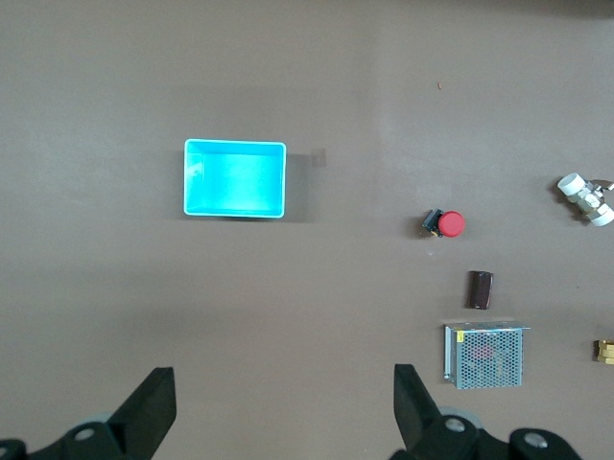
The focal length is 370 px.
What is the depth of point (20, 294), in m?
0.607
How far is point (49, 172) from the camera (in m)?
0.592
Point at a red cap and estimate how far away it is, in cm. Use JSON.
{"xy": [451, 224], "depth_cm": 55.7}
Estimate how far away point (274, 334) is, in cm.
63.0
